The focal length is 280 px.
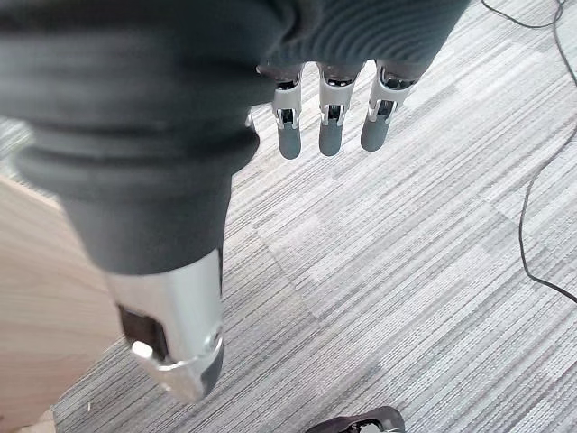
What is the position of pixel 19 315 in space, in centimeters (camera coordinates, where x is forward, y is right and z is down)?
(36.7, -33.0, 11.0)

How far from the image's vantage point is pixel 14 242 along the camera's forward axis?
31.1 centimetres

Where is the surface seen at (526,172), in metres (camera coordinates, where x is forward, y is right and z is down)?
(0.597, 0.528, -0.121)

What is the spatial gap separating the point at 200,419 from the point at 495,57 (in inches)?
42.46

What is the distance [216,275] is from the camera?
7.7 centimetres

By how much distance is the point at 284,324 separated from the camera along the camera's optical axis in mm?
577

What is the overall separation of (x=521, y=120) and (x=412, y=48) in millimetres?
789

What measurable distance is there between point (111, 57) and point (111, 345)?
701 mm

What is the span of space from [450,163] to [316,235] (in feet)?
1.10

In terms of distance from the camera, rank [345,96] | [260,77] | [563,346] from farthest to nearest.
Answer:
[563,346], [345,96], [260,77]

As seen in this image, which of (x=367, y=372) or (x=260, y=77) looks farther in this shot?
(x=367, y=372)

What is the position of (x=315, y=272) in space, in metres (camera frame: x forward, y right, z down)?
(0.602, 0.085, 0.090)

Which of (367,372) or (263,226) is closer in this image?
(367,372)

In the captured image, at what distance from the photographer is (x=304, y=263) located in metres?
0.61

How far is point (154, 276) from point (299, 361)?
546 millimetres

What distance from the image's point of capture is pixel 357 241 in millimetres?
611

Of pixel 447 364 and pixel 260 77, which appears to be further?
pixel 447 364

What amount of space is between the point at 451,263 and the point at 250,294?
408 mm

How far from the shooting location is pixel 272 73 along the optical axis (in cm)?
9.5

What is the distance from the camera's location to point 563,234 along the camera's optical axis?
551mm

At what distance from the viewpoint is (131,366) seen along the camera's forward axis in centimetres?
59.8

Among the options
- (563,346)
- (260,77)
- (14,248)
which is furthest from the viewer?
(563,346)

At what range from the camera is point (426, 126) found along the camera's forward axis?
0.68m
